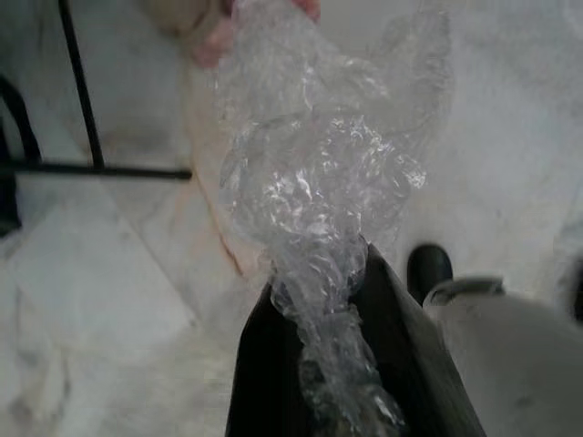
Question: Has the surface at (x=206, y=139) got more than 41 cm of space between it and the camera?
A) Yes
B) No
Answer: A) Yes

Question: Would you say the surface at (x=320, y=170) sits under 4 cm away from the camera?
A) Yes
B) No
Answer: B) No

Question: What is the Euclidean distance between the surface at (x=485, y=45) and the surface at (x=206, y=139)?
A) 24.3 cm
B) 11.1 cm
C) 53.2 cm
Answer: C) 53.2 cm

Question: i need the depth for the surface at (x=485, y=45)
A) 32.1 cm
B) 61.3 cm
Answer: B) 61.3 cm

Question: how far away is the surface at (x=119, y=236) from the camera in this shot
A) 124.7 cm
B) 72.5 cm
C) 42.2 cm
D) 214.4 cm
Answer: B) 72.5 cm

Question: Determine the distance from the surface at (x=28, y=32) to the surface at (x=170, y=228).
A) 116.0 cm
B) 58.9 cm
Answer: B) 58.9 cm

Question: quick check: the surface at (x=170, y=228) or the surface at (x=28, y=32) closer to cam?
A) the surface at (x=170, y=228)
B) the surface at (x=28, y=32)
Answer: A) the surface at (x=170, y=228)

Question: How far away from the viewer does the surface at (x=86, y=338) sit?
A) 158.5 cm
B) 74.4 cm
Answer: B) 74.4 cm

